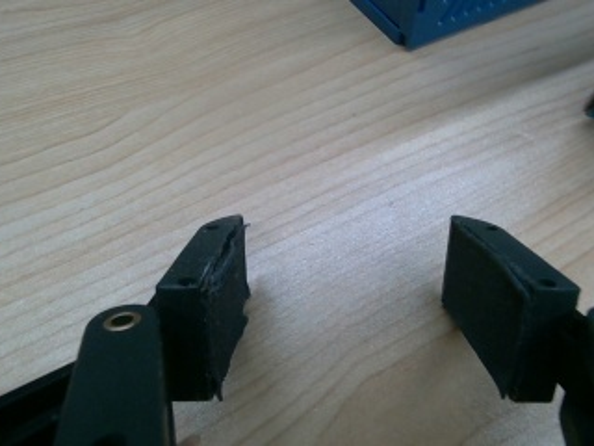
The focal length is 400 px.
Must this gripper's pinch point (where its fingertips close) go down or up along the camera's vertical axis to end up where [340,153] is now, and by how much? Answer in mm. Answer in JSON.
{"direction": "up", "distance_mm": 31}

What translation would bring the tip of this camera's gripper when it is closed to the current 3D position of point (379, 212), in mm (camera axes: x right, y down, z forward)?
(13, -11, 9)

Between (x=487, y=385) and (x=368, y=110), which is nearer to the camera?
(x=487, y=385)

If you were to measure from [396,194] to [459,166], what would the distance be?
24 mm

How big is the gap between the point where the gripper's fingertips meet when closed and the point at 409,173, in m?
0.037

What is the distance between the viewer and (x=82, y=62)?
16.7 cm

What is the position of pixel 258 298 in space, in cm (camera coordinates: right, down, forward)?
(-1.0, 2.1, 11.0)

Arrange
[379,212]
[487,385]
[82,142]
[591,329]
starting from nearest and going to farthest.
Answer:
[591,329]
[487,385]
[379,212]
[82,142]

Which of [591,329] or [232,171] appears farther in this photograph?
[232,171]

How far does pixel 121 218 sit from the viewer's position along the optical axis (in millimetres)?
126

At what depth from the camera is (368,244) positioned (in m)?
0.117

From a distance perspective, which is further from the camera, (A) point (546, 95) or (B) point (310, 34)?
(B) point (310, 34)

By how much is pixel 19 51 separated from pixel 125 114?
6.9 cm

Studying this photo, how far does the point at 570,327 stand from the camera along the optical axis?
64mm

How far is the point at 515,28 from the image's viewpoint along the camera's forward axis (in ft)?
0.541

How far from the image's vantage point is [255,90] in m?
0.153

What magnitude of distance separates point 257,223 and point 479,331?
0.226 feet

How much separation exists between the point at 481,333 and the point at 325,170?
0.072m

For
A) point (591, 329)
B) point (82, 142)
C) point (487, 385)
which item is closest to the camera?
point (591, 329)

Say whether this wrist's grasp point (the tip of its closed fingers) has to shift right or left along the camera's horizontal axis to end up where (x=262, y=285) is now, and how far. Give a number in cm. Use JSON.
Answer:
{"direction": "left", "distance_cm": 2.2}

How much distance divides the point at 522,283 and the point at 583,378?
0.053 ft

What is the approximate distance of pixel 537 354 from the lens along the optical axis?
0.066 meters

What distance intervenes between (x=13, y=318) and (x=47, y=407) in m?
0.062

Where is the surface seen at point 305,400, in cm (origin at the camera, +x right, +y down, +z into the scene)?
(0.2, 4.2, 9.6)

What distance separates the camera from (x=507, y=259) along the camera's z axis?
0.071 metres

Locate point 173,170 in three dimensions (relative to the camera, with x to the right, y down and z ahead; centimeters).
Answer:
(-4.1, -1.8, 13.5)

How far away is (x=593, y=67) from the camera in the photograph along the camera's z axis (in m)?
0.151
